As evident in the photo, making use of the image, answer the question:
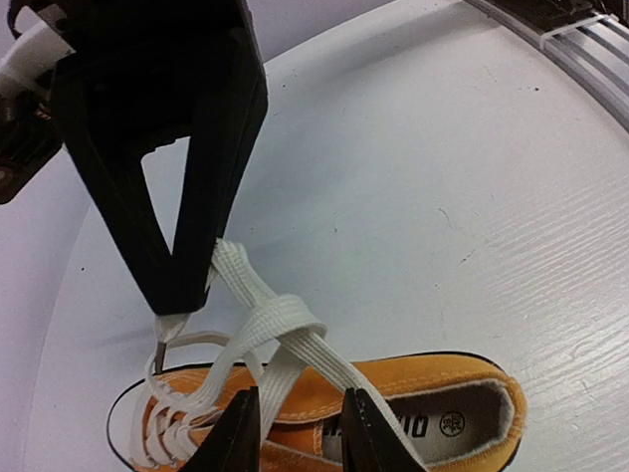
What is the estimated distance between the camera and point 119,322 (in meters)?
0.305

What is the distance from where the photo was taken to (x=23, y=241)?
1.436 feet

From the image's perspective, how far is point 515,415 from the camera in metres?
0.070

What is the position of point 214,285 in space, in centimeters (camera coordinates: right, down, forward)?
(-8.0, 4.0, 26.2)

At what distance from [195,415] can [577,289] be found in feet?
0.646

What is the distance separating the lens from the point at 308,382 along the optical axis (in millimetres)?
128

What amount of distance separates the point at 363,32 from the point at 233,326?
1.244ft

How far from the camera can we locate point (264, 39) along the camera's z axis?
1.521ft

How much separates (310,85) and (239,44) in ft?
1.020

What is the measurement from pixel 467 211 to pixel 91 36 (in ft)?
0.664

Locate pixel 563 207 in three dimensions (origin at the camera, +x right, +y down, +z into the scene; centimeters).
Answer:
(14.3, -1.5, 15.8)

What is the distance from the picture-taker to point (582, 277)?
0.136 metres

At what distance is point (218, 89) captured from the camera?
7.9cm

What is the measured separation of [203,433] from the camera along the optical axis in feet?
0.408

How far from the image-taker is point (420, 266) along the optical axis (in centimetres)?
18.8

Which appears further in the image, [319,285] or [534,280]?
[319,285]

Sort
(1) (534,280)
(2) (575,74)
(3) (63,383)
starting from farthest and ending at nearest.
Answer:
(3) (63,383), (2) (575,74), (1) (534,280)

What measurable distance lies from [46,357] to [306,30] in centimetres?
62.9

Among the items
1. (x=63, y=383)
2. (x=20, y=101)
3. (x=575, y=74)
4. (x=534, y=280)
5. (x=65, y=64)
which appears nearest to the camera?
(x=65, y=64)

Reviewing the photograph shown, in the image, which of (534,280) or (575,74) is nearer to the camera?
(534,280)

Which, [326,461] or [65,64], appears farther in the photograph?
[326,461]

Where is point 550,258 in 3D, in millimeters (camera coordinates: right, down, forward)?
(126, 12, 150)

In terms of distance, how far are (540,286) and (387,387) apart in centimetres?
10.2
